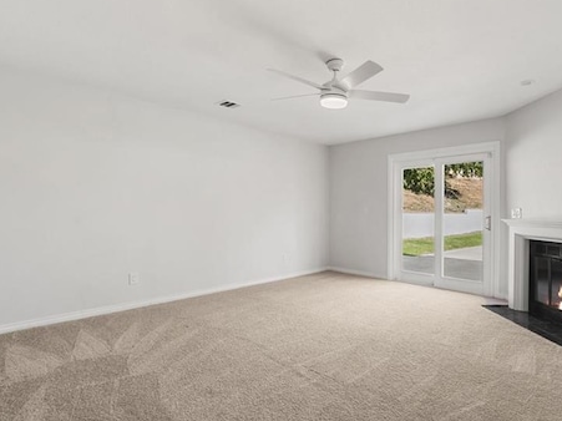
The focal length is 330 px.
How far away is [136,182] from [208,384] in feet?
9.06

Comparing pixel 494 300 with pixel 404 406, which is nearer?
pixel 404 406

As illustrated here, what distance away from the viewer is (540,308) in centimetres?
347

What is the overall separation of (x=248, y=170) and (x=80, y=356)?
10.8 ft

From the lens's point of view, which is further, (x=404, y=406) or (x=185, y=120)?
(x=185, y=120)

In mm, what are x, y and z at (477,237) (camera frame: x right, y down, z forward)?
(2889, 394, 4533)

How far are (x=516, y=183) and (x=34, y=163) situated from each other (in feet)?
18.1

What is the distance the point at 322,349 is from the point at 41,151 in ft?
11.2

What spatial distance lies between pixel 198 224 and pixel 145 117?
152cm

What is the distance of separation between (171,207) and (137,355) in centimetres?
212

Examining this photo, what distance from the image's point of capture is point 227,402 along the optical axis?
2039mm

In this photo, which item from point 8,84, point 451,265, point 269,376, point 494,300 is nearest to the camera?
point 269,376

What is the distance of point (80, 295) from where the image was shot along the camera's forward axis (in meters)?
3.80

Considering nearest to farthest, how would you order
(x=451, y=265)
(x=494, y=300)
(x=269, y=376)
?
(x=269, y=376), (x=494, y=300), (x=451, y=265)

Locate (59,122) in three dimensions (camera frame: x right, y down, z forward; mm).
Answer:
(-2291, -913, 3696)

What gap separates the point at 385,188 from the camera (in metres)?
5.59

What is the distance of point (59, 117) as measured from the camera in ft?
12.1

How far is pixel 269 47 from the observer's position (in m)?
2.71

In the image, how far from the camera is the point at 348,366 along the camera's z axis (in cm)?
244

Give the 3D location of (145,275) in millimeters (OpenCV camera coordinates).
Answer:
(-1663, 821, 4257)

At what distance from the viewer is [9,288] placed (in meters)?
3.41

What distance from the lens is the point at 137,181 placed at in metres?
4.21
